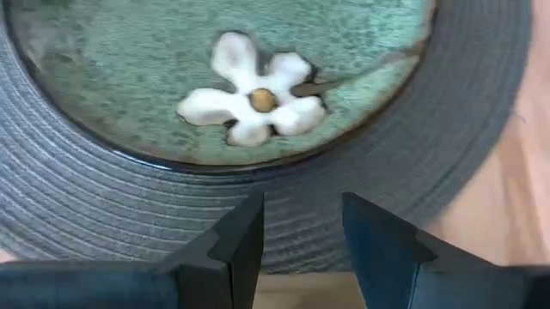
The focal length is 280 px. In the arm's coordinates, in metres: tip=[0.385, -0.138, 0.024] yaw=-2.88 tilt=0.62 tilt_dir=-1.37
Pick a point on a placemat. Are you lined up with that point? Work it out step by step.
Placemat: pixel (104, 214)
Going straight down, the gripper lands at: (295, 211)
Offset right in the image: about -0.094 m
Offset up in the image: about -0.002 m
Image right, in the arm's axes = (cos(yaw), sin(yaw)) = (cos(-2.88), sin(-2.88)) = (-0.966, -0.259)
Image up, in the arm's axes = (-sin(yaw), cos(yaw)) = (0.259, -0.966)
Move = offset right * image right + offset up * image up = -0.094 * (-0.966, -0.259) + (-0.002) * (0.259, -0.966) = (0.090, 0.026) m
Target = tip + move = (0.385, -0.138) + (0.090, 0.026) = (0.475, -0.112) m
Distance to move = sqrt(0.090^2 + 0.026^2) = 0.094 m
Lined up (within 0.02 m)? 0.094 >= 0.02, so no
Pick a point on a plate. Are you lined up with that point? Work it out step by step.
Plate: pixel (257, 51)
Going straight down, the gripper lands at: (295, 211)
Offset right in the image: about -0.021 m
Offset up in the image: about 0.088 m
Image right, in the arm's axes = (cos(yaw), sin(yaw)) = (cos(-2.88), sin(-2.88)) = (-0.966, -0.259)
Image up, in the arm's axes = (-sin(yaw), cos(yaw)) = (0.259, -0.966)
Move = offset right * image right + offset up * image up = -0.021 * (-0.966, -0.259) + 0.088 * (0.259, -0.966) = (0.043, -0.080) m
Target = tip + move = (0.385, -0.138) + (0.043, -0.080) = (0.428, -0.218) m
Distance to move = sqrt(0.043^2 + (-0.080)^2) = 0.091 m
Lined up (within 0.02 m)? 0.091 >= 0.02, so no
